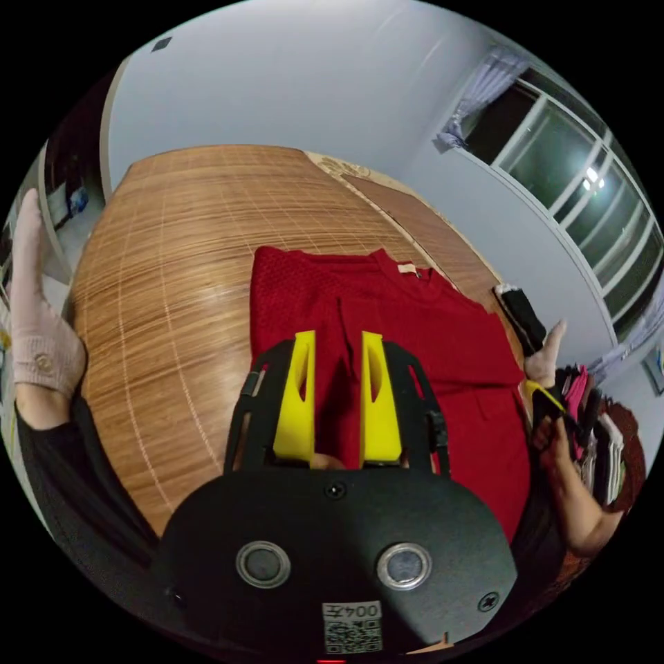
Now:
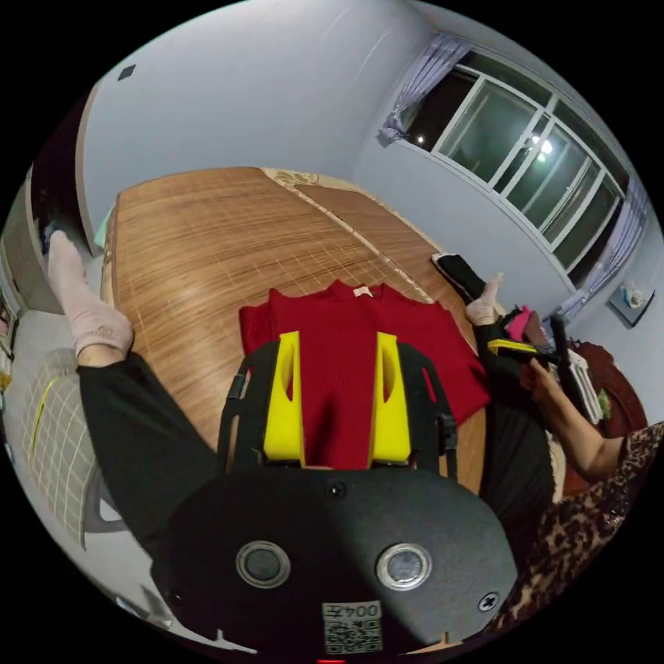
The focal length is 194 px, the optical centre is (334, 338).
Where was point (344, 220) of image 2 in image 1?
[400, 224]
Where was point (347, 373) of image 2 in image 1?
hidden
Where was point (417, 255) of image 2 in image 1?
[478, 283]
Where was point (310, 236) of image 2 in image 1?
[358, 240]
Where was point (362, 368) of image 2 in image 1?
hidden
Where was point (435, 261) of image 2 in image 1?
[498, 294]
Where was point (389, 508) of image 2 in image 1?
on the gripper
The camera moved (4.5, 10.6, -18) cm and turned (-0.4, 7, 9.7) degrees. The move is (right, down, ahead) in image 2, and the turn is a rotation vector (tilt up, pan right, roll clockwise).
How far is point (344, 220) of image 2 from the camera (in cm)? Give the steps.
In image 1: (400, 224)
Lens distortion: too large to triangulate
Depth ≈ 80.4 cm
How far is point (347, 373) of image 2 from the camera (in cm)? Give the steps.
In image 1: hidden, so can't triangulate
Depth ≈ 35.8 cm
